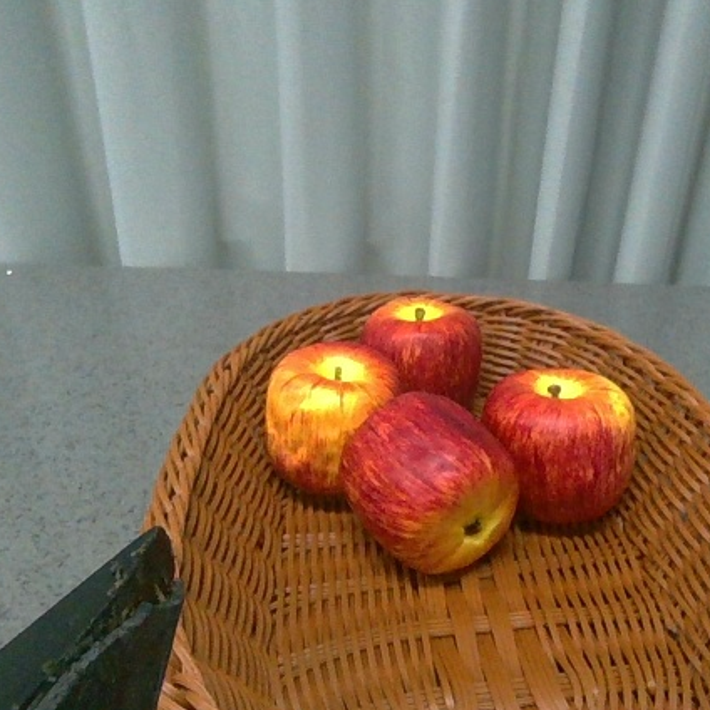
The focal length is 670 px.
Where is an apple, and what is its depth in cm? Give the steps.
Pixel: (431, 479)
Edges: (366, 420), (493, 547)
Size in the image = √((493 − 366)² + (547 − 420)²) = 180 px
Physical size ≈ 7.4 cm
Distance = focal length × physical size ÷ size in the image = 670 × 7.4 ÷ 180 = 27.5 cm
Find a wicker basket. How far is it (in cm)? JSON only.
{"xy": [575, 662], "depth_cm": 25.1}
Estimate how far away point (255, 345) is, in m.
0.362
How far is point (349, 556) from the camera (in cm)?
29.8
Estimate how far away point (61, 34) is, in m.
0.603
